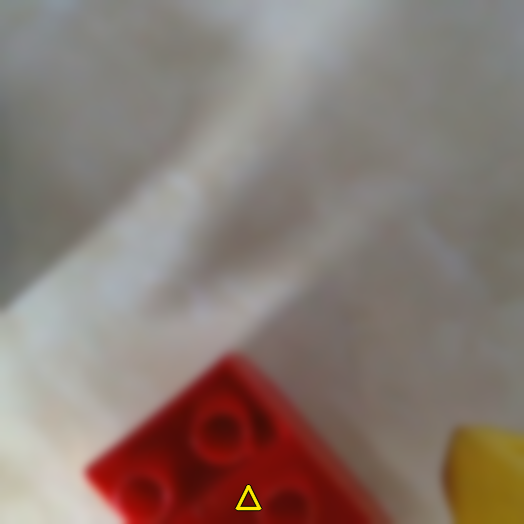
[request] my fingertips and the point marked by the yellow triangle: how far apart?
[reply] Close to 0.4 inches.
